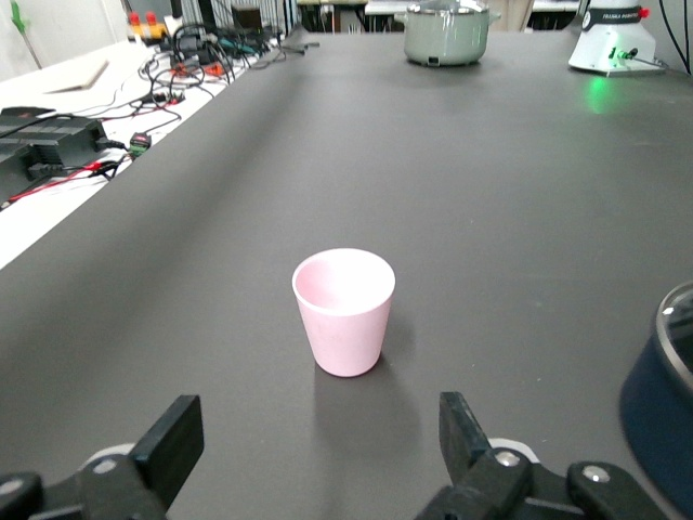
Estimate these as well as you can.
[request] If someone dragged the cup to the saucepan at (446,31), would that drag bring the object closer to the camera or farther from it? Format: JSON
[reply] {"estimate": "farther"}
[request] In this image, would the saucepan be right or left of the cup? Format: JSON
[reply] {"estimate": "right"}
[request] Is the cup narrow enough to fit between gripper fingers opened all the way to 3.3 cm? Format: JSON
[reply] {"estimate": false}
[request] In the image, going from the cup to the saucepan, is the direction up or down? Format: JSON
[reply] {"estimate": "up"}
